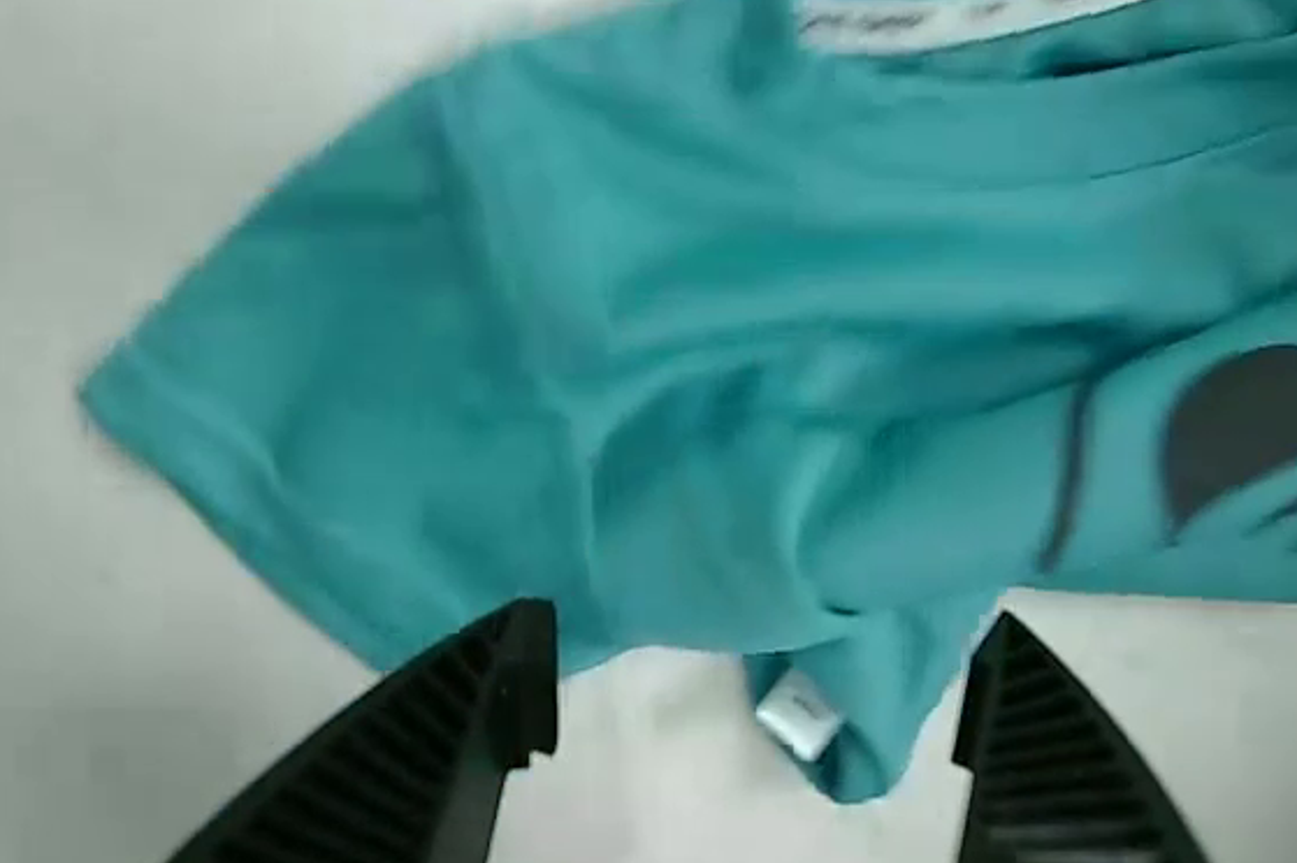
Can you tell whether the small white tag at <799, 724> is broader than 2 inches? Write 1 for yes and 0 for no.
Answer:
0
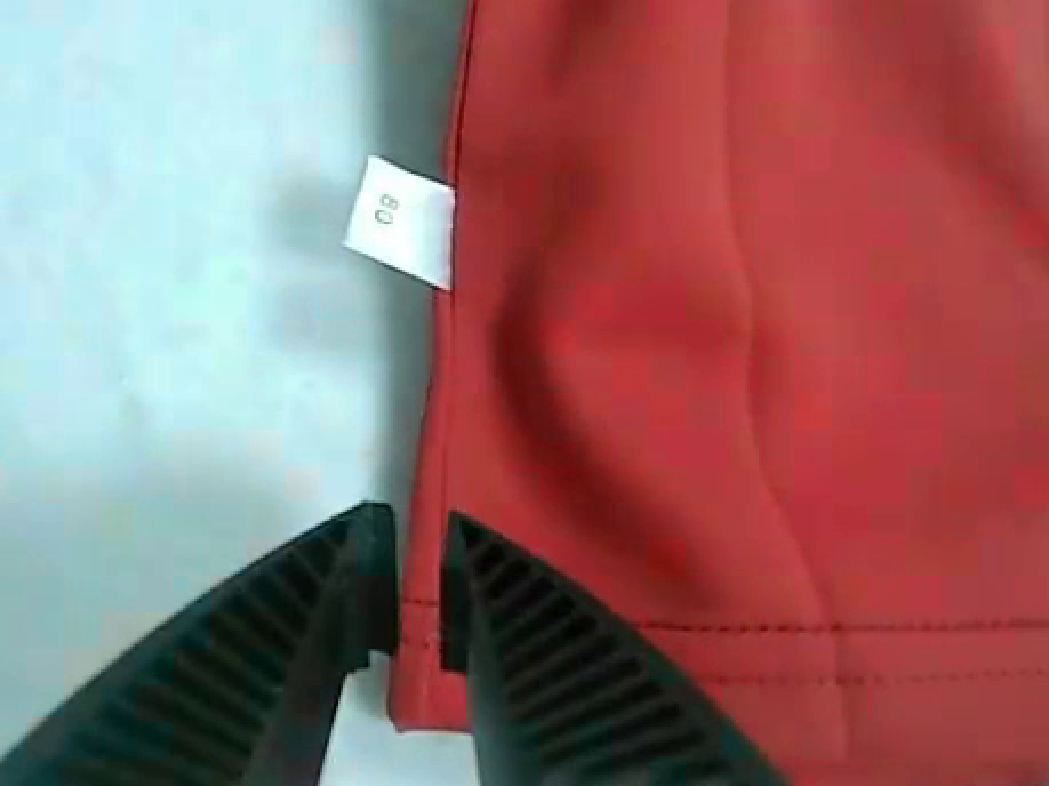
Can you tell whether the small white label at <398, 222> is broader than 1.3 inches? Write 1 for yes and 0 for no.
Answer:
0
